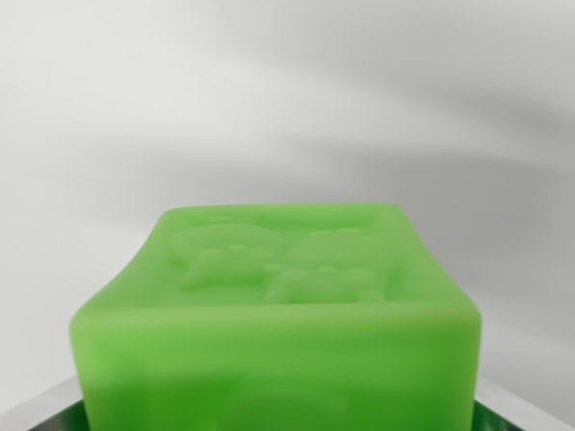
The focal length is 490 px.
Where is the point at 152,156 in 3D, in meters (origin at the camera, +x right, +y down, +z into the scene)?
(-0.061, -0.027, 0.222)

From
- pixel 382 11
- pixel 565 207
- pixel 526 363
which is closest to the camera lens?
pixel 382 11

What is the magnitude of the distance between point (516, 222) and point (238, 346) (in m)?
0.20

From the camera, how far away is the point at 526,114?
0.21m

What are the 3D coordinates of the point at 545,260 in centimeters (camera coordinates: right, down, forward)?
(12.3, 2.1, 23.3)

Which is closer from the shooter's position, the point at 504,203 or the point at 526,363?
the point at 504,203

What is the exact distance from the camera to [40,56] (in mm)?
210

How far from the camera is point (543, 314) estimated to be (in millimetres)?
241

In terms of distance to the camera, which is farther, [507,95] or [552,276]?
[552,276]

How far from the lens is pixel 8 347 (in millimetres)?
252

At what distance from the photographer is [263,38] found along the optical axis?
20.7cm

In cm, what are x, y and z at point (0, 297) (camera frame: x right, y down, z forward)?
(-14.1, 4.1, 24.4)

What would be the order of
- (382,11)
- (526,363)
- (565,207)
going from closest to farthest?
(382,11), (565,207), (526,363)

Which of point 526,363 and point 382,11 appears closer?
point 382,11

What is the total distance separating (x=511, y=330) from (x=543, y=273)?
0.107 ft

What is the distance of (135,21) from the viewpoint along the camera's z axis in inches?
8.09

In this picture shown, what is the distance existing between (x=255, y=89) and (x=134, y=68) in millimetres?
53

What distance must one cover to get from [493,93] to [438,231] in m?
0.07

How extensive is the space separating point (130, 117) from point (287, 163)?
0.07 metres

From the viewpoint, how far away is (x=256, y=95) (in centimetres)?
21.3

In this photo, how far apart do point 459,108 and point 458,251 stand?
0.07 metres

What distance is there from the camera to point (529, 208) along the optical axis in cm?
22.6

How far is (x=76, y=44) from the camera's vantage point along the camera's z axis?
209 mm
